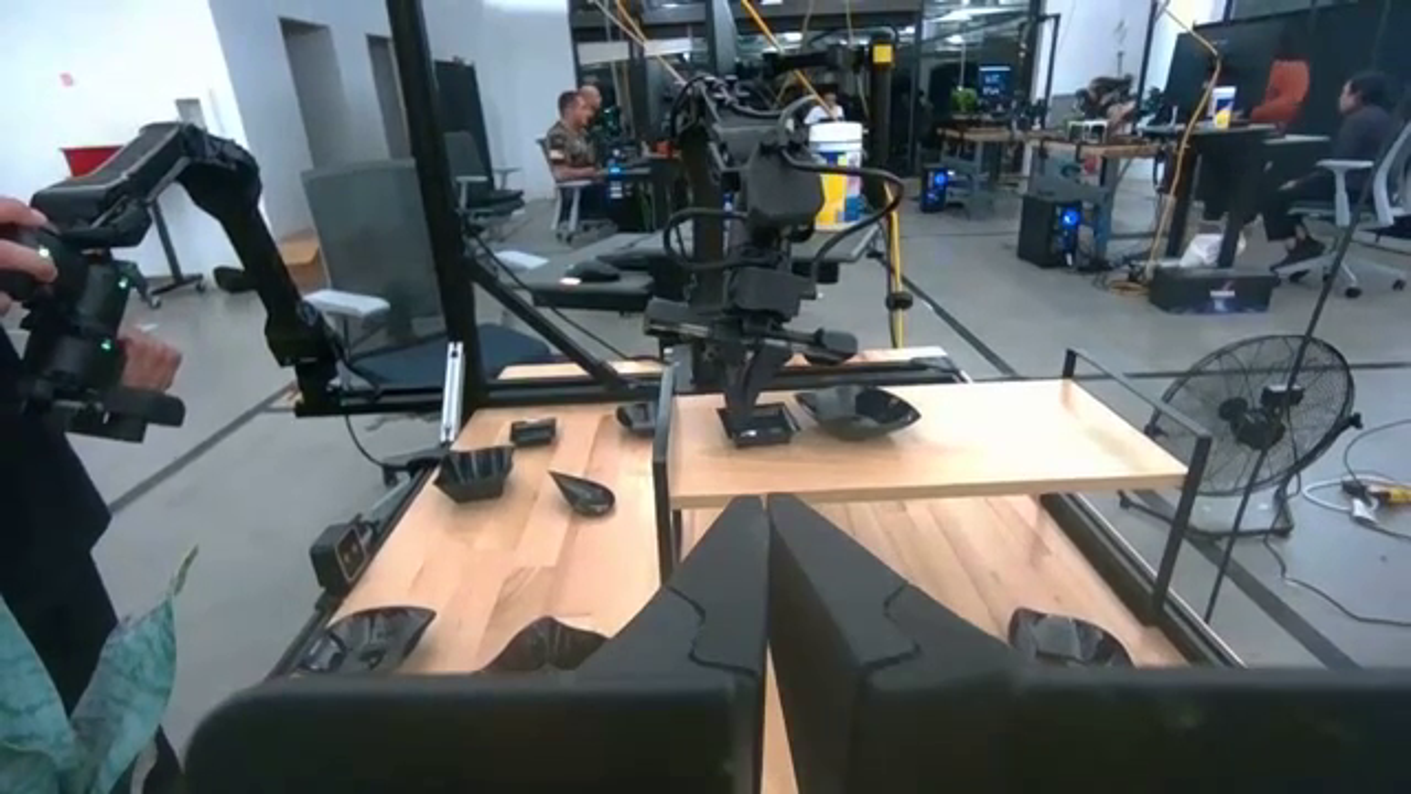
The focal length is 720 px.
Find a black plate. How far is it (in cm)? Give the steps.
Location: (860, 411)
Opposite edges: (810, 413), (918, 413)
Apparent span = 918 - 810 = 108 px
Actual span ~ 9.5 cm
Depth = focal length * actual span / apparent span = 720 * 9.5 / 108 = 63.3 cm
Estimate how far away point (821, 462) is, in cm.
57.0
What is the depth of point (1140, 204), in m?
4.744
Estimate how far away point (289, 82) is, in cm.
504.7
